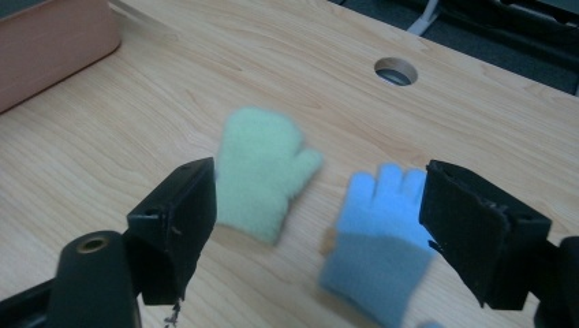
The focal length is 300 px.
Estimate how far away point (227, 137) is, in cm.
24.5
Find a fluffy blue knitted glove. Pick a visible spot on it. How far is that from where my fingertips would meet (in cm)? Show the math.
Where the fingertips would meet: at (312, 181), depth ≈ 11.2 cm
Fluffy blue knitted glove: at (381, 231), depth ≈ 21.6 cm
Ahead = object depth - fingertip depth = 21.6 - 11.2 = 10.4 cm
Right of the fingertips ≈ 5.9 cm
Down from the fingertips ≈ 4.3 cm
Straight-line distance = √(ahead² + right² + down²) = √(10.4² + 5.9² + 4.3²) = 12.7 cm
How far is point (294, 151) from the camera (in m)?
0.240
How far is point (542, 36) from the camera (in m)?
1.406
